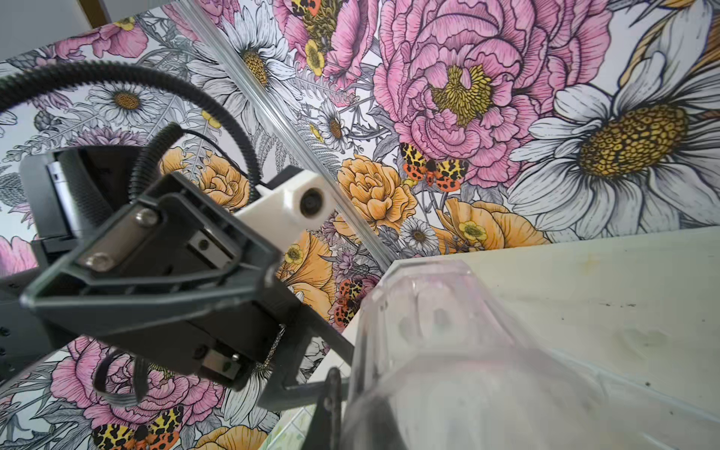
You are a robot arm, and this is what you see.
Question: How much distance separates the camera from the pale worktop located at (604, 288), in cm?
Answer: Roughly 34.3 cm

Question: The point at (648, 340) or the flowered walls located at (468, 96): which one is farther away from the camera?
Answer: The flowered walls located at (468, 96)

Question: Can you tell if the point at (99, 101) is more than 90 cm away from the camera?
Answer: No

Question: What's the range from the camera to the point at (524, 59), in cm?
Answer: Roughly 34.2 cm

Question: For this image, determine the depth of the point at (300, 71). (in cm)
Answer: Roughly 61.8 cm

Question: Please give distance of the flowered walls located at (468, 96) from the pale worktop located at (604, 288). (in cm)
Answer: Roughly 33.0 cm

